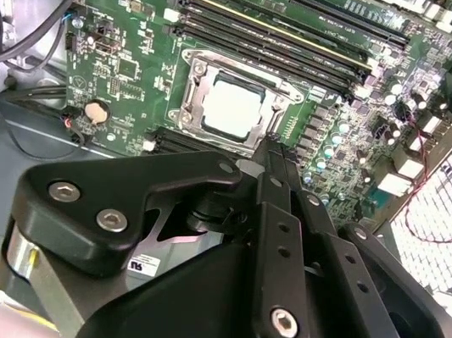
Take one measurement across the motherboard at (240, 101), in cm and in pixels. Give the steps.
True size ≈ 31.8 cm
Edge pixels: (68, 101), (447, 101)
Size in pixels = 447 - 68 = 379 px
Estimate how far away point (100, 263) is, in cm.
6.9
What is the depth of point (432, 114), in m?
0.26
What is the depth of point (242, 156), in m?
0.32
